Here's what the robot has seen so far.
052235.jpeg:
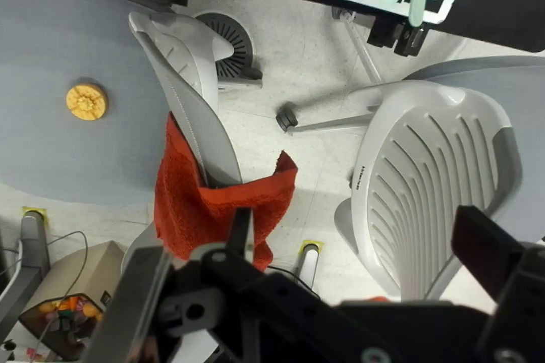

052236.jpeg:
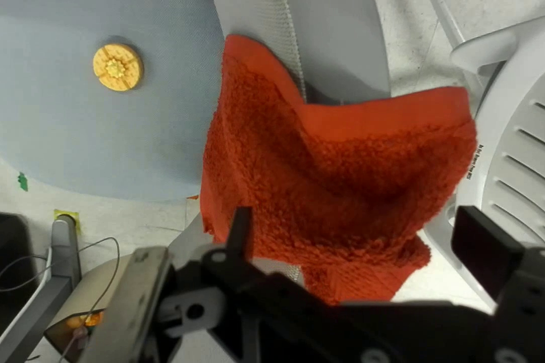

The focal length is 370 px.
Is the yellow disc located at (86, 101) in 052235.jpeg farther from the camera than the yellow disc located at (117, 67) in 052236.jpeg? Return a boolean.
true
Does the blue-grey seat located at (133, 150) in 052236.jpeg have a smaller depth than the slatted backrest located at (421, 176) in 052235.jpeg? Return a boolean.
false
